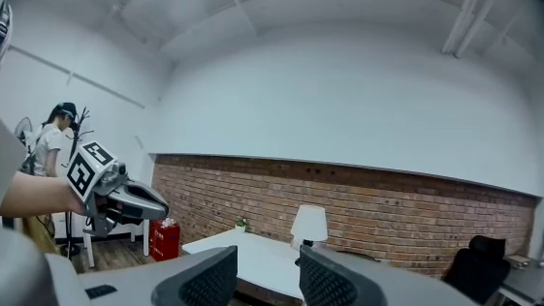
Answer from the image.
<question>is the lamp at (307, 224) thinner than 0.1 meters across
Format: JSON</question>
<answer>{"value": false}</answer>
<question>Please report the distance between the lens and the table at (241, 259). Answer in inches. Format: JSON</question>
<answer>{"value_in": 31}</answer>
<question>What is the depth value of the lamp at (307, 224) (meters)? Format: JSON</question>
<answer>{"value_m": 0.75}</answer>
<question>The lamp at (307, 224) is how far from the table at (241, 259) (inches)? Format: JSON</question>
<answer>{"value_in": 17}</answer>
